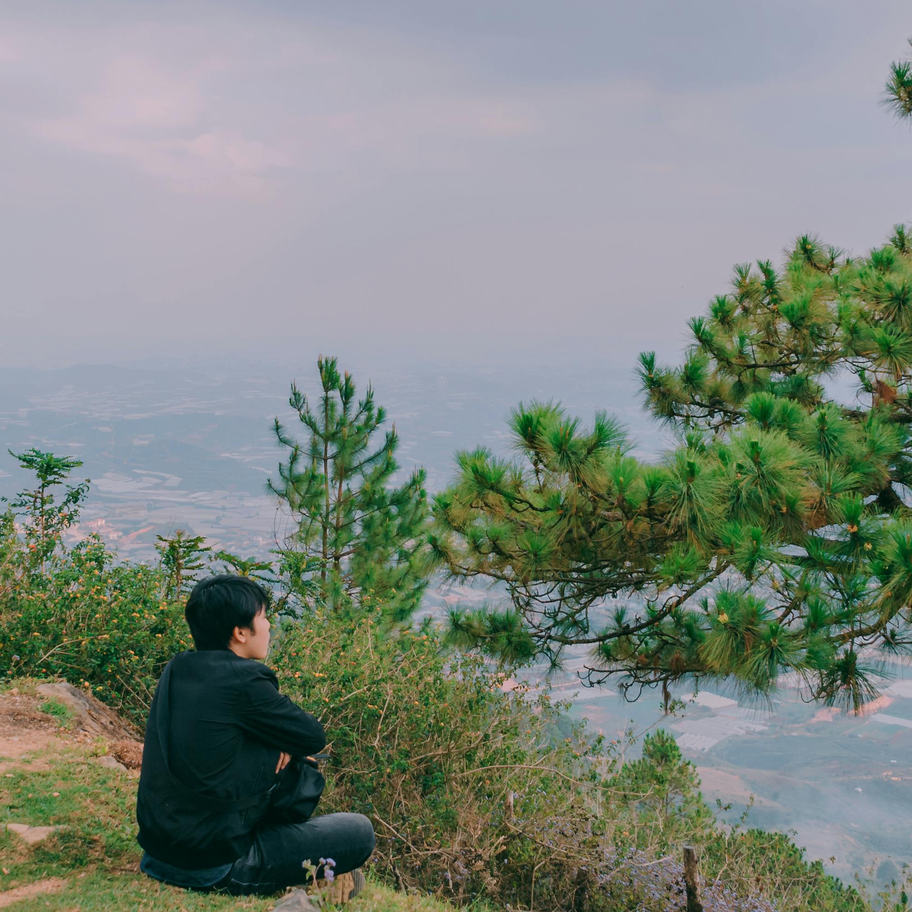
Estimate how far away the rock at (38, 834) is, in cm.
343.9
